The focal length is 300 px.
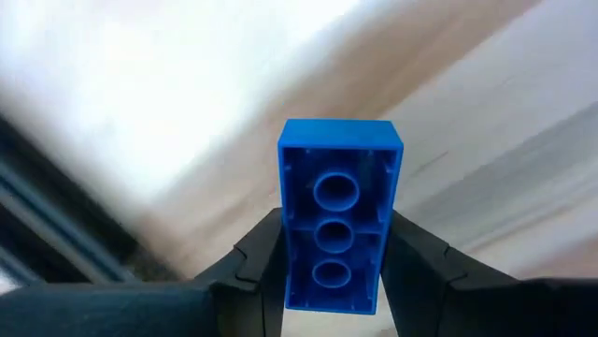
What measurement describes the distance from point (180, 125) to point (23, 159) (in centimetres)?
9.3

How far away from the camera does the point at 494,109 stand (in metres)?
0.121

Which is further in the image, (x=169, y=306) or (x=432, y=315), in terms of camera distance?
(x=432, y=315)

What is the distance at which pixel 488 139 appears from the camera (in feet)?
0.414

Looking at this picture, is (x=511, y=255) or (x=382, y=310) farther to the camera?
(x=382, y=310)

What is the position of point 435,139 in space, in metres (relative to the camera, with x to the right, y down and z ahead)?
(0.058, -0.013, 0.130)

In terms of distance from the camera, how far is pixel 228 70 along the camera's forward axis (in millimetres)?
132

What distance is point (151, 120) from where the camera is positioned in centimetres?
14.7

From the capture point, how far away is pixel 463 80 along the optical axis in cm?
11.9

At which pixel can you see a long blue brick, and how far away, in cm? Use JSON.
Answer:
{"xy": [336, 188], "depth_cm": 8.8}

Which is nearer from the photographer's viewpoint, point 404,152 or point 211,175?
point 404,152

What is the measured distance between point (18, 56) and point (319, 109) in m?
0.147

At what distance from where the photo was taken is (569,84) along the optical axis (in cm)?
11.4

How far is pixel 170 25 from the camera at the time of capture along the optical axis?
5.03 inches

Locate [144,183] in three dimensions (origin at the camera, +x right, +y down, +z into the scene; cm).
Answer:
(-8.5, 0.6, 16.2)

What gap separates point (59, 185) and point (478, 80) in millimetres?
214

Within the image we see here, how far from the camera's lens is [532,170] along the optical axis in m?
0.128

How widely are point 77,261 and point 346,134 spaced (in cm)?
18.7
